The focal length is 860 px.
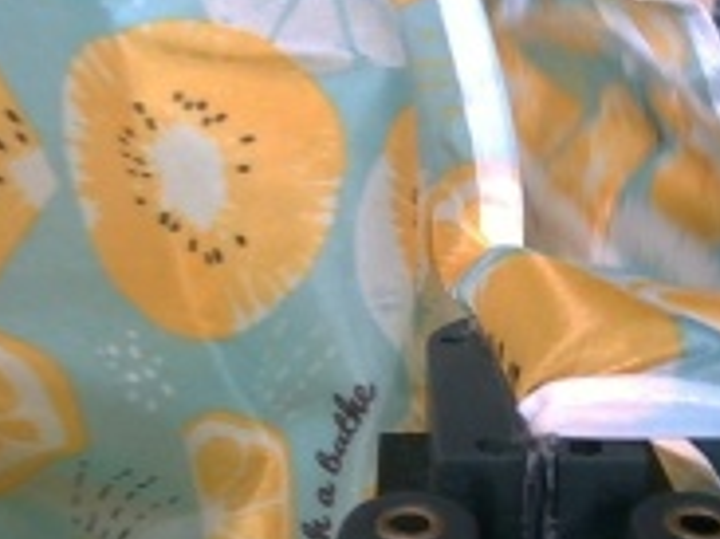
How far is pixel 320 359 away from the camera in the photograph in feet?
0.57

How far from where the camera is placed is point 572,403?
8.9 cm

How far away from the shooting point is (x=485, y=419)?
0.09 meters

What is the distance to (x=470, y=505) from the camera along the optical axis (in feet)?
0.26

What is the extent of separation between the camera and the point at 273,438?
6.98 inches

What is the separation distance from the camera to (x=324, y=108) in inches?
7.18

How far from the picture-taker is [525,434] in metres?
0.09

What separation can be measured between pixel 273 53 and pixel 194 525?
0.10 m

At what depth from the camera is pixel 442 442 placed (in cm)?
8.4

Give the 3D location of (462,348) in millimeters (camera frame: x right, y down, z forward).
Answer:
(14, 11, 114)

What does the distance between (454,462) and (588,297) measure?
31 millimetres

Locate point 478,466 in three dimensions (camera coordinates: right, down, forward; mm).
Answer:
(11, 19, 80)

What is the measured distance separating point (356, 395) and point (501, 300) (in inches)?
2.44

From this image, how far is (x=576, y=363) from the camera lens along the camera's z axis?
0.09 metres

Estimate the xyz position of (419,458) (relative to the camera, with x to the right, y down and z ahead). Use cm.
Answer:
(0.7, 2.1, 9.2)
